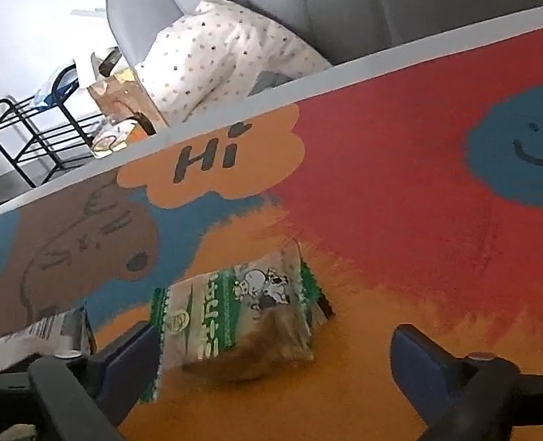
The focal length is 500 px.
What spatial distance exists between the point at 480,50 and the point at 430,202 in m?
0.14

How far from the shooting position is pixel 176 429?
19.7 cm

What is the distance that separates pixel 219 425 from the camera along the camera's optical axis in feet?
0.62

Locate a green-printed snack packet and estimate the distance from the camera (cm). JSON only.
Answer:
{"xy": [243, 318], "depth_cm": 19.3}

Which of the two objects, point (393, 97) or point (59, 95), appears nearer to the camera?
point (393, 97)

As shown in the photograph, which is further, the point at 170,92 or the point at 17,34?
the point at 17,34

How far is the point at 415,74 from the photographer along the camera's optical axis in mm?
305

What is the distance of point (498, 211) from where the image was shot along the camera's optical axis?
0.666ft

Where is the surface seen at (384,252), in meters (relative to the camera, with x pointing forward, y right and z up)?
(0.217, 0.049, -0.014)

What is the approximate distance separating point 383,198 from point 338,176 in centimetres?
3.5

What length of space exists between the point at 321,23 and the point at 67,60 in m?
1.56

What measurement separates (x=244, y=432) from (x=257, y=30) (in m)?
0.74

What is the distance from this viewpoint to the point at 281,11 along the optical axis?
0.84m

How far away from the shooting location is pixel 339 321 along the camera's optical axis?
202 mm

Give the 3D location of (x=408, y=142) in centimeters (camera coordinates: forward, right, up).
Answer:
(26.1, 7.3, 4.2)

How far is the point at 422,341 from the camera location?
0.12 metres

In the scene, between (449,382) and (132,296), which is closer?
(449,382)

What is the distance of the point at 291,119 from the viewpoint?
33.0 centimetres
